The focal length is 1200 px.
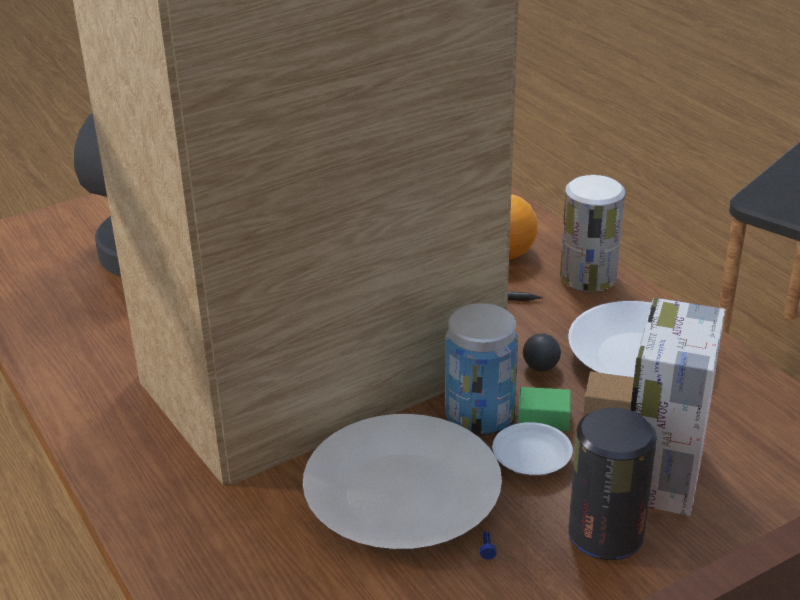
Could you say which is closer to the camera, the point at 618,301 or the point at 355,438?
the point at 355,438

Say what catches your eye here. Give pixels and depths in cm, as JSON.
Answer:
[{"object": "box", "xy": [677, 394], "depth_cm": 101.5}, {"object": "bolt", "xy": [487, 548], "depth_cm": 103.5}]

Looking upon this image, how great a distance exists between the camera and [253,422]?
43.58 inches

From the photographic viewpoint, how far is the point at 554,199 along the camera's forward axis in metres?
3.225

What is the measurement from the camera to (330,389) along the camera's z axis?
1144 millimetres

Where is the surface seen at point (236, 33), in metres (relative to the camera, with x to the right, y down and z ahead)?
(-0.124, -0.202, 0.912)

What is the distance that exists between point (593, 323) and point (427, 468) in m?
0.287

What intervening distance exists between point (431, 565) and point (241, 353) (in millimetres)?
248

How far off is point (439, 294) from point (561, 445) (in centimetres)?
18.7

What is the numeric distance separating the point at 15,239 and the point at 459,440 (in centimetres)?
68.6

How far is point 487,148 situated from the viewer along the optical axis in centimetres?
111.5

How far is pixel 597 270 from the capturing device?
4.487ft

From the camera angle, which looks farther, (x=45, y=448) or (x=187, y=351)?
(x=45, y=448)

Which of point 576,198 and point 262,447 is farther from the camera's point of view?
point 576,198

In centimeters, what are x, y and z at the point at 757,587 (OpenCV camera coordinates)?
(19.4, 15.6, 65.1)

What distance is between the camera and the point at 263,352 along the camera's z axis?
1.074 metres

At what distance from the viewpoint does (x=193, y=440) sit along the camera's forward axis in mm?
1162

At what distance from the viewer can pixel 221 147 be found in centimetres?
95.1
